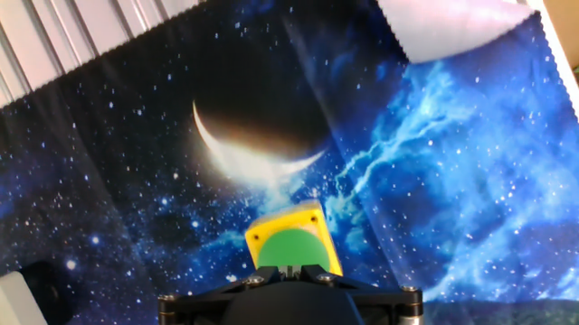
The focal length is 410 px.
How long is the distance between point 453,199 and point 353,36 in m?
0.188

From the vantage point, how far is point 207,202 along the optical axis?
41.6 cm

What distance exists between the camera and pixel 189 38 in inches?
15.96

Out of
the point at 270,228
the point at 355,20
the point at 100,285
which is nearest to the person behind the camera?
the point at 270,228

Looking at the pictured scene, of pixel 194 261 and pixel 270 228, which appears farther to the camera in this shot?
pixel 194 261

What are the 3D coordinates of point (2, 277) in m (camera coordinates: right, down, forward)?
(-0.265, 0.100, 0.371)

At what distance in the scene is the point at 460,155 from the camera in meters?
0.401

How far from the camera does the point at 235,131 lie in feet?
1.345

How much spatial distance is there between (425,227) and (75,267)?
1.189 ft

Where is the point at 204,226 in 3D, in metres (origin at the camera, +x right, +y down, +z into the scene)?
(-0.091, 0.059, 0.418)

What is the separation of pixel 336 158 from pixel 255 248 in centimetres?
12.3

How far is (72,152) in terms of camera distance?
419 millimetres

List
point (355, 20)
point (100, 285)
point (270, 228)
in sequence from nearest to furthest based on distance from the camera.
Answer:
point (270, 228) → point (355, 20) → point (100, 285)

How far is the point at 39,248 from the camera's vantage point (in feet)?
1.404

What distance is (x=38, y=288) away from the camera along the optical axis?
1.331ft

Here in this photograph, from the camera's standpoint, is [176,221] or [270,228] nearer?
[270,228]

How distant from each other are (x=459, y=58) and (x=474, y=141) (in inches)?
3.21

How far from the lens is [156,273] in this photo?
42.4 cm

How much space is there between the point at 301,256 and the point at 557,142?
0.282 meters

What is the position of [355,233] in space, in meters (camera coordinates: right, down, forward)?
(0.064, 0.066, 0.411)

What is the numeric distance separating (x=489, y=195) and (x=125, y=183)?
1.198ft

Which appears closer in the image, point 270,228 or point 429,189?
point 270,228

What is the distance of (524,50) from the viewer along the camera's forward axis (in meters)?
0.391
